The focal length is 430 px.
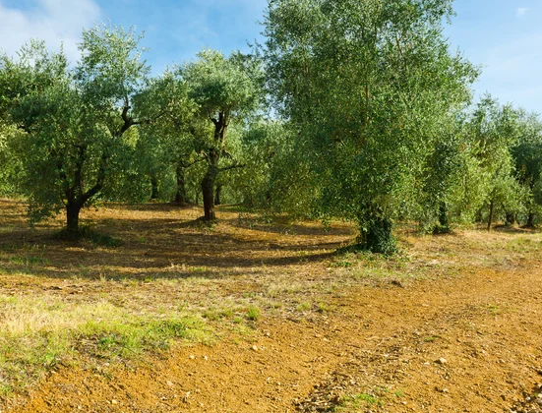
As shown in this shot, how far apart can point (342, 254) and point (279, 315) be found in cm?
870

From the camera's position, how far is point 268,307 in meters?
11.1

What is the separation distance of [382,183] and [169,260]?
973 centimetres

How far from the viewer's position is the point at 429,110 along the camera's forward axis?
16352 millimetres

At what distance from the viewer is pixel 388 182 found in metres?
15.8

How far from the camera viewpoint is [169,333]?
27.3ft

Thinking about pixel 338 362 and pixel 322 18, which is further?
pixel 322 18

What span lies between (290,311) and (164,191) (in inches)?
913

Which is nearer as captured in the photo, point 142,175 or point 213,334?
point 213,334

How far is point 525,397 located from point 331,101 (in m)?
13.0

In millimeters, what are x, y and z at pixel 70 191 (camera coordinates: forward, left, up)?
(20977, 9793, 744)

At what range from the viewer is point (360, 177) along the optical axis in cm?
1620

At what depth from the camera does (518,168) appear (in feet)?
150

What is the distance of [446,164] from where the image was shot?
1756cm

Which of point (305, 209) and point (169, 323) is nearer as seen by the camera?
point (169, 323)

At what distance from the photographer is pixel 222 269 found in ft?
54.9

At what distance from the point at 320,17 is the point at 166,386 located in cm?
1805

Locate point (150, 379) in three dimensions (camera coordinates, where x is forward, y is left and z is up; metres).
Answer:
(6.90, 1.93, -2.75)

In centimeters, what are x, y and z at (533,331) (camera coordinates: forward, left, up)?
(1026, -611, -292)

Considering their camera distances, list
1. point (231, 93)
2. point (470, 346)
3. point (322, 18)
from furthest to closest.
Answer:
point (231, 93) → point (322, 18) → point (470, 346)

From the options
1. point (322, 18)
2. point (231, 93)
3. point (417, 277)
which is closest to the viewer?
point (417, 277)

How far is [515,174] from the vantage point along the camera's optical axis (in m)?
45.0

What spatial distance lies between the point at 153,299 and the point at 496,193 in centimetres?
2923
